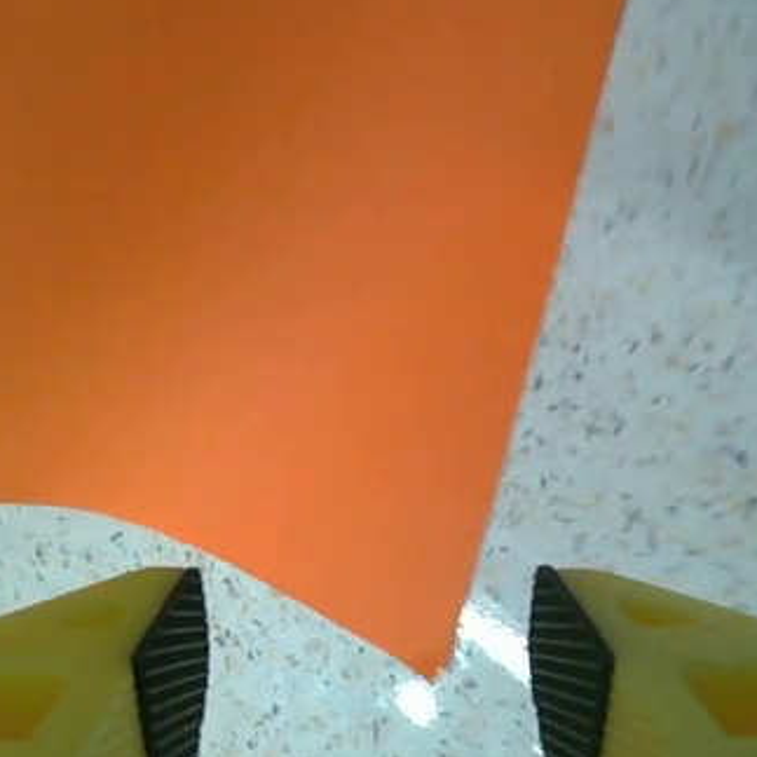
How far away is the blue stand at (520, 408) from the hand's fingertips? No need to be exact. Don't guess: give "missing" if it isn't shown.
missing
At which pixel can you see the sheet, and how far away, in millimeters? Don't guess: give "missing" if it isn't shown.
(165, 146), 200 mm
